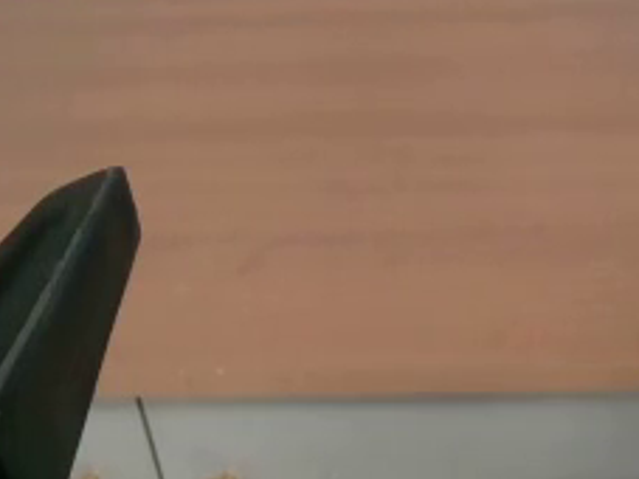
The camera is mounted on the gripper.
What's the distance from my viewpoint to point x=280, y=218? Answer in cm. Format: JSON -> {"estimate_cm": 55.5}
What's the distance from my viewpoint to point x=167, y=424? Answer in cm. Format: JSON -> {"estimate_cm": 45.9}
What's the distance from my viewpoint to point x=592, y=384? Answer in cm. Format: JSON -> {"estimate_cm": 41.9}
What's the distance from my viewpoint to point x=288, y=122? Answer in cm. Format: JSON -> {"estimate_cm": 66.3}
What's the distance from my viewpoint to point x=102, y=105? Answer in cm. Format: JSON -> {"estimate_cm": 70.8}
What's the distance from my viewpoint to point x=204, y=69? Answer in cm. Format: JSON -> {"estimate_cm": 75.2}
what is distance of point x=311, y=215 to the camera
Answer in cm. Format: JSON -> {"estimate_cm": 55.6}
